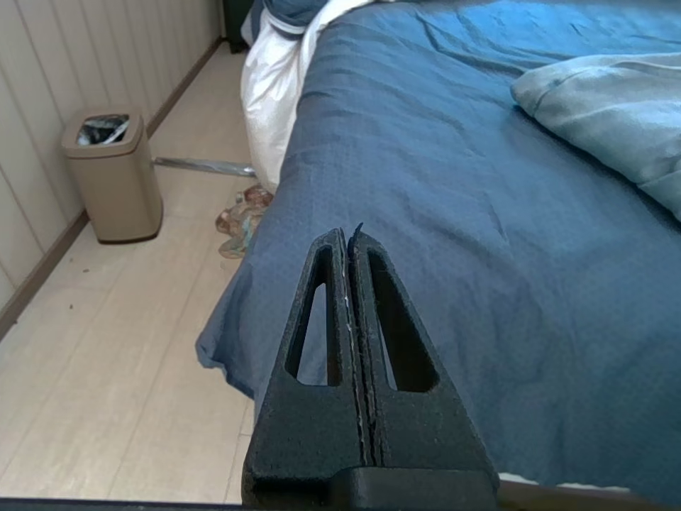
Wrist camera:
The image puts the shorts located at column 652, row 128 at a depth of 443 mm.
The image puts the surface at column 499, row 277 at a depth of 409 mm.
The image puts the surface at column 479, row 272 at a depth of 409 mm.
